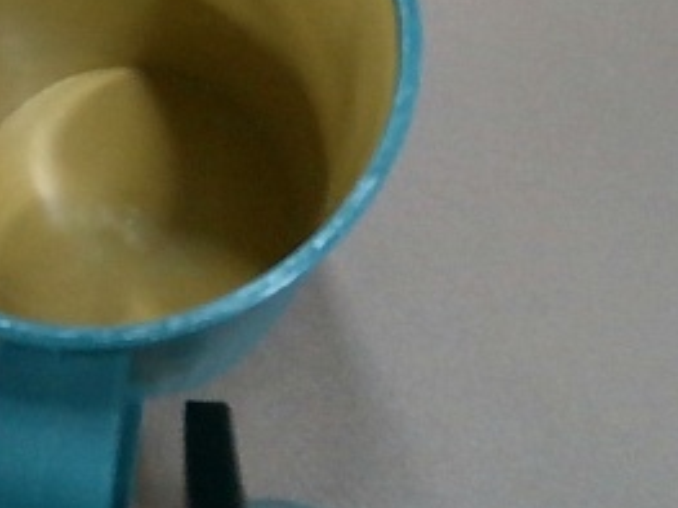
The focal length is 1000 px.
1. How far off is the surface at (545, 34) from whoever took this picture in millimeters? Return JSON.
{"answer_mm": 244}
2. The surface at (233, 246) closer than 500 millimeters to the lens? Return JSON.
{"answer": true}
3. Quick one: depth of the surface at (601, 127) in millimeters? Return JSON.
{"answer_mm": 240}
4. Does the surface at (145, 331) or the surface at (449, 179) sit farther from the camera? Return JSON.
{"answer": "surface at (449, 179)"}
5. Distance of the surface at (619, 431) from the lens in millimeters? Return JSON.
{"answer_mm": 222}
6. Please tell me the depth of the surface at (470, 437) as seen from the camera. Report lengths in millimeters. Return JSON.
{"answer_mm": 217}
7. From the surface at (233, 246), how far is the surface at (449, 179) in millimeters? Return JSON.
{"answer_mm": 53}
